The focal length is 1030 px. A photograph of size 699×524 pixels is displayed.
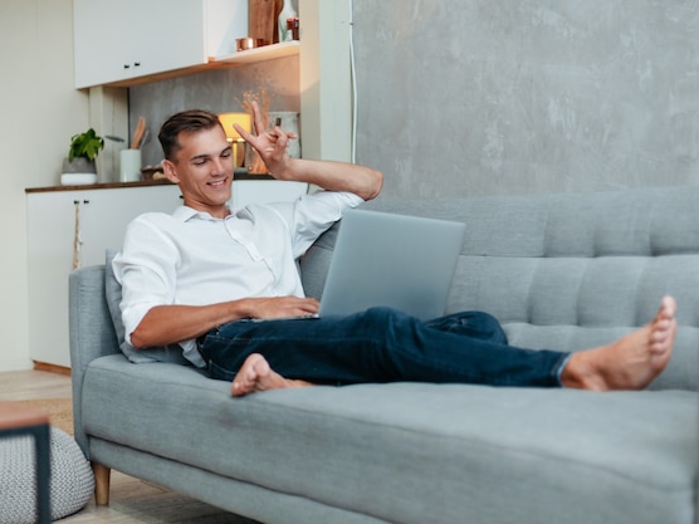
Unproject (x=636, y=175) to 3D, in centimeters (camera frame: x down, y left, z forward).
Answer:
(-27, -90, 322)

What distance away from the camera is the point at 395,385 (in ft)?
6.94

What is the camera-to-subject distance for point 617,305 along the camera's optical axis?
89.9 inches

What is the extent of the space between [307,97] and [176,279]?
1.65 meters

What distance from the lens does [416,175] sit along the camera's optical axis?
12.9 ft

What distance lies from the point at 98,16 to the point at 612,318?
4025 millimetres

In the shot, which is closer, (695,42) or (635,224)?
(635,224)

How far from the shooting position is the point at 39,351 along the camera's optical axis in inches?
223

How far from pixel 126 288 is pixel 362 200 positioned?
782 mm

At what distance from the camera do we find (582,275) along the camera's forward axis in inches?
94.0

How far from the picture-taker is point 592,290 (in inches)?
92.2

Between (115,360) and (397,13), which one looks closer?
(115,360)

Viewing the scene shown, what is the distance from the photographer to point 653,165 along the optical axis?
3174 millimetres

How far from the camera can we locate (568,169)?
3.42 m

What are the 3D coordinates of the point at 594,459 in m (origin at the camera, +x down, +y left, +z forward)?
(0.29, -0.36, 1.51)

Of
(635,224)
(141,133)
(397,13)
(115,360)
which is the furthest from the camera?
(141,133)

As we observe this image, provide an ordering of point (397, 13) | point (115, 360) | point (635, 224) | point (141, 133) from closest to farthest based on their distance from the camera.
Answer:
point (635, 224) → point (115, 360) → point (397, 13) → point (141, 133)

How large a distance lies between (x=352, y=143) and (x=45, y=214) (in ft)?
6.87

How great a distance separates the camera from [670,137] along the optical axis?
312 cm

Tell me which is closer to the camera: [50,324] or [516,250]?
[516,250]

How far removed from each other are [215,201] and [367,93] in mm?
1373

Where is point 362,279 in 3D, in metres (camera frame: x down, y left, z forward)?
(0.04, -0.03, 2.33)

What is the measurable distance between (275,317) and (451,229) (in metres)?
0.50
